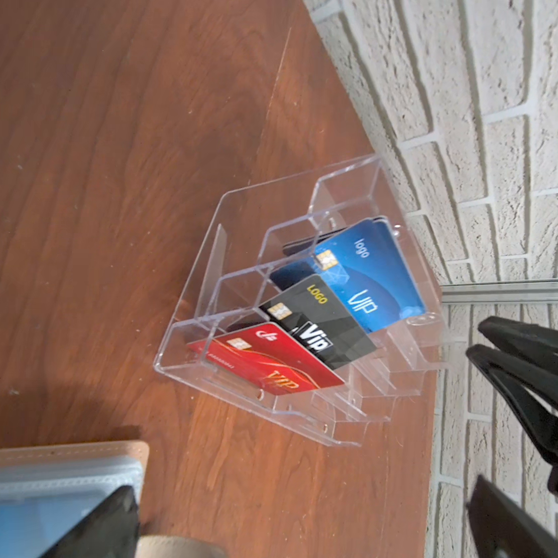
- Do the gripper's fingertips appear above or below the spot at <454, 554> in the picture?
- Above
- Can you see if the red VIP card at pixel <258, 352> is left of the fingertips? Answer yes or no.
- Yes
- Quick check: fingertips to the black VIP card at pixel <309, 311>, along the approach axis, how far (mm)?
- 89 mm
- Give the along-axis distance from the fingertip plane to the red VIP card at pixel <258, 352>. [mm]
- 87 mm
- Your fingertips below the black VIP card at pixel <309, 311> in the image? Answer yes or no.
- Yes
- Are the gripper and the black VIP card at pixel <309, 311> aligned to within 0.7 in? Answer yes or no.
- Yes
